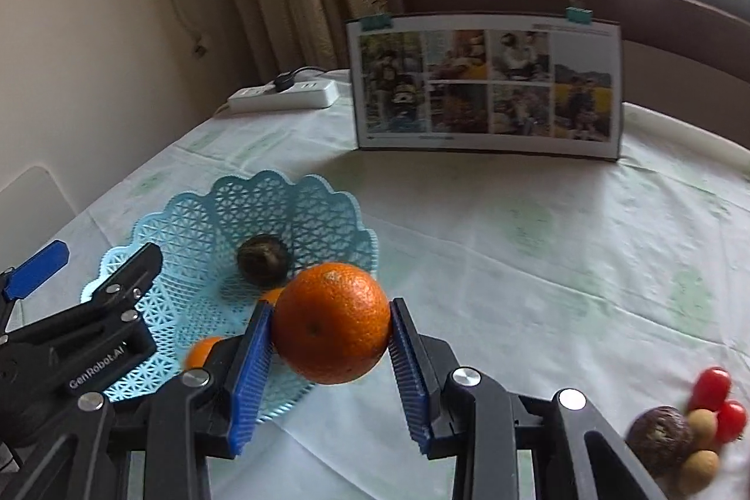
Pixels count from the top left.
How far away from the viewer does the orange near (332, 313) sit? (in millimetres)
104

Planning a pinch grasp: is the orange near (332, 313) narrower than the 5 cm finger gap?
Yes

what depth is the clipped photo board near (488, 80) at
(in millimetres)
316

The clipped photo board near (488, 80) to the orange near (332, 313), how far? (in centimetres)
31.1

